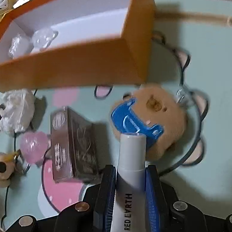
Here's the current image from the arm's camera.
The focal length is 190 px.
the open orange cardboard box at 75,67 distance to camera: 15.8 cm
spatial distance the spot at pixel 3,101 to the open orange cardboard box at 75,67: 11.5 cm
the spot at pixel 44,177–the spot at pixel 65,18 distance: 22.7 cm
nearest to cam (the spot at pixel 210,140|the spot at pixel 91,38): the spot at pixel 210,140
